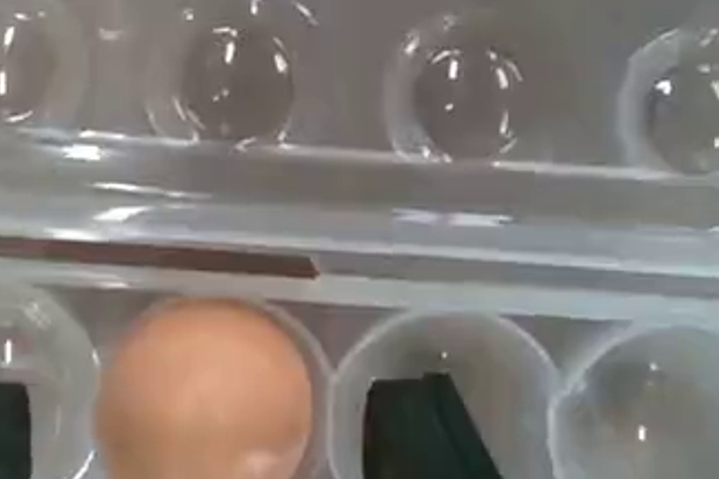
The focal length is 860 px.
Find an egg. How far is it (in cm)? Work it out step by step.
Position in the image: (203, 418)
Edges: (96, 414), (311, 414)
Apparent span = 311 − 96 = 215 px
True span ≈ 4.0 cm
Distance from the camera = focal length × true span ÷ apparent span = 860 × 4.0 ÷ 215 = 16.0 cm
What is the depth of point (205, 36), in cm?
17.2
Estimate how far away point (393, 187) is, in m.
0.172
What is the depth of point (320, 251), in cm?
15.8
